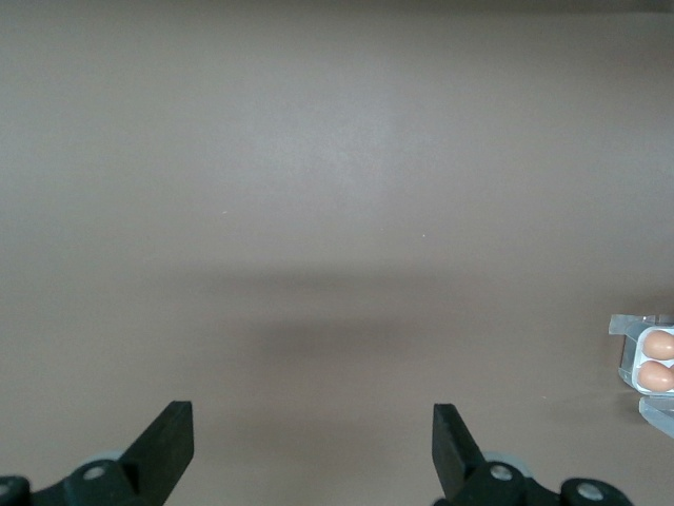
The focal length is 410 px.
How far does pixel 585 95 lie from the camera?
0.550 meters

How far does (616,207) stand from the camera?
0.572m

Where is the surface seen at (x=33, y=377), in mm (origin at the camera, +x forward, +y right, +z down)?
(577, -438, 172)

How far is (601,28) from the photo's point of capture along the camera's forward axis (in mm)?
539

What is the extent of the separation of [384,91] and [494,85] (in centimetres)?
14.8

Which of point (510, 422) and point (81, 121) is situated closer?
point (81, 121)

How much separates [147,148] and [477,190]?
1.474 feet

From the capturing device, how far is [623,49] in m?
0.543

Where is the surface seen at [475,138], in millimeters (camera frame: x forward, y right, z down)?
(553, 184, -162)

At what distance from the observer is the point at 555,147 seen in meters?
0.558

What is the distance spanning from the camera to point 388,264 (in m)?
0.572

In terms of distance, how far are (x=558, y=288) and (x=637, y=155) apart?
212 mm

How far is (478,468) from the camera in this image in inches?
4.34

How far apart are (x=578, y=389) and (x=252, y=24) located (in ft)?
2.267

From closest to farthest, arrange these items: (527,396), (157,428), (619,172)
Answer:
(157,428), (619,172), (527,396)

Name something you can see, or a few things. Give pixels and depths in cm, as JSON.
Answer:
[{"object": "box", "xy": [650, 364], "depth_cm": 56.9}]

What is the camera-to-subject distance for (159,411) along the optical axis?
1.934 ft

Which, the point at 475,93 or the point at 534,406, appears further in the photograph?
the point at 534,406
